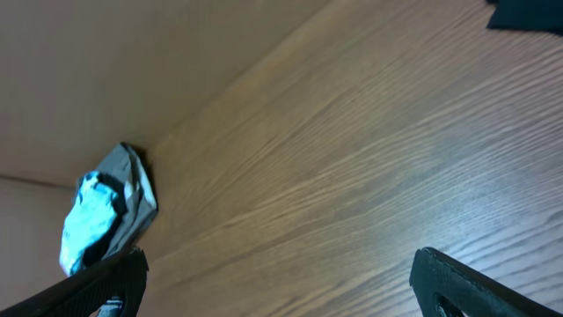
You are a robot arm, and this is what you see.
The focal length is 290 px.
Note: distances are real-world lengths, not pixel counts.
**Tell me the distance between the spot at x=451, y=64 and the spot at x=48, y=176.**
111.3 centimetres.

**Tell me the distance between the spot at x=540, y=84 and the spot at x=439, y=301.**
35.7 centimetres.

**Tell me the distance between the spot at x=441, y=162 and the spot at x=38, y=185.**
114.3 centimetres.

**Find the depth of the spot at x=540, y=84.**
31.3 centimetres.

**Find the depth of the spot at x=17, y=292.**
77.1 centimetres.

**Give me the range from the camera to the spot at x=439, y=301.**
8.2 centimetres.

**What is the distance between the camera and the spot at x=451, y=64?**
38.7 centimetres.

